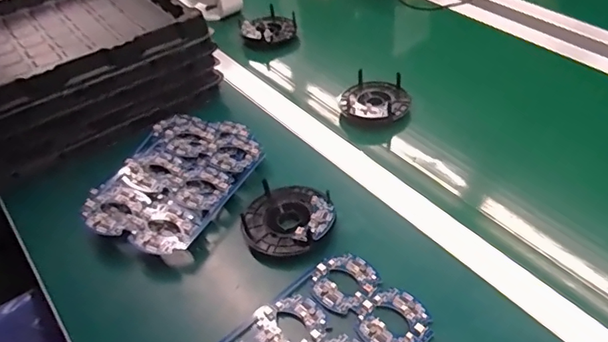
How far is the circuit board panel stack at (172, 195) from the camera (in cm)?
56.9
